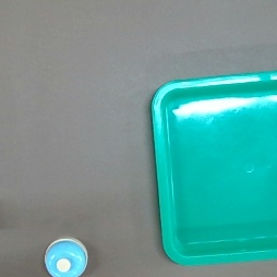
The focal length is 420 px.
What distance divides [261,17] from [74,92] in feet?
0.94

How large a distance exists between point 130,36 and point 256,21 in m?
0.18

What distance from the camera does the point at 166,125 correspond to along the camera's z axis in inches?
23.98

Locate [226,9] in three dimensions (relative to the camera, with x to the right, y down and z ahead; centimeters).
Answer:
(12.4, -18.3, 63.2)

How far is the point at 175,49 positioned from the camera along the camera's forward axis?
2.063 ft

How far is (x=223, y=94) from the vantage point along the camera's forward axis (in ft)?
2.06

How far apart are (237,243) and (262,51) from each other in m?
0.28

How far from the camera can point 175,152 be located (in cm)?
62.8

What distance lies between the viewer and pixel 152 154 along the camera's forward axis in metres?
0.63

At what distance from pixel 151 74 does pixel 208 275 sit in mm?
311

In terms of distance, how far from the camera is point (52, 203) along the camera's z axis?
2.039ft

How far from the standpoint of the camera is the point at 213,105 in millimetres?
630

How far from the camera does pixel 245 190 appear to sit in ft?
2.07

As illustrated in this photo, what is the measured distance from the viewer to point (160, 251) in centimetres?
62.7

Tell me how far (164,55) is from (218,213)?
245mm

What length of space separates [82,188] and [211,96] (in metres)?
0.23

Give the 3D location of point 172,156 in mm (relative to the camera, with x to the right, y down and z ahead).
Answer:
(49, 27, 628)

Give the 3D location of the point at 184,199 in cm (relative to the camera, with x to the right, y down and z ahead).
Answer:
(6.8, 9.0, 62.8)
